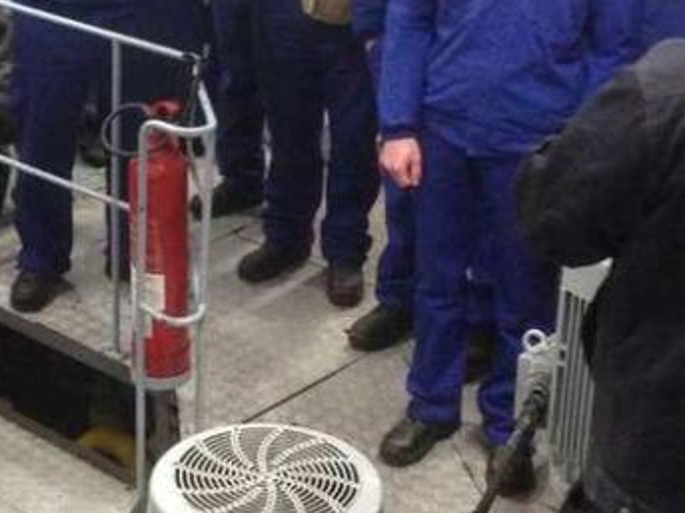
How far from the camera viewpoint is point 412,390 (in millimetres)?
3710

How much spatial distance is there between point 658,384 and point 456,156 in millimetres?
1440

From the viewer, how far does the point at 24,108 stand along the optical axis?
13.7 ft

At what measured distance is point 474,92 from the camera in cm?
327

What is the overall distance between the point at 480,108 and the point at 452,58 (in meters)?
0.13

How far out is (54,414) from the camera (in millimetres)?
4801

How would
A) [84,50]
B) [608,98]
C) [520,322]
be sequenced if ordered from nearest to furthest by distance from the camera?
[608,98], [520,322], [84,50]

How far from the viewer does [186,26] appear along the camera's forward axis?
4.42 meters

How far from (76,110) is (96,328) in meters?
0.61

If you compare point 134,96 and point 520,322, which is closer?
point 520,322

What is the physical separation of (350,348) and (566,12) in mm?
1412

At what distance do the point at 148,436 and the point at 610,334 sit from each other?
231cm

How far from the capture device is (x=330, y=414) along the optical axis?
4.01 meters

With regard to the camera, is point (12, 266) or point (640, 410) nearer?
point (640, 410)

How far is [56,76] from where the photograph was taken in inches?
162

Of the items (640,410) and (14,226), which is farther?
(14,226)

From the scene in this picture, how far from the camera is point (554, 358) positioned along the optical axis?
9.74 ft

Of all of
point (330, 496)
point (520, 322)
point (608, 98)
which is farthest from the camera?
point (520, 322)

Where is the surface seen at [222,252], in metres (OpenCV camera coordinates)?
(-0.37, -0.01, 4.79)

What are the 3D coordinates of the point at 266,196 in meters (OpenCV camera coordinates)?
(-0.23, -0.18, 4.63)

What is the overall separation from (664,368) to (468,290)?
1.70 meters

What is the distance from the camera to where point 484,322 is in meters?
4.04

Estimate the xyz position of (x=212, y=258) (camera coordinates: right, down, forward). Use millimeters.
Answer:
(-401, 7, 4733)
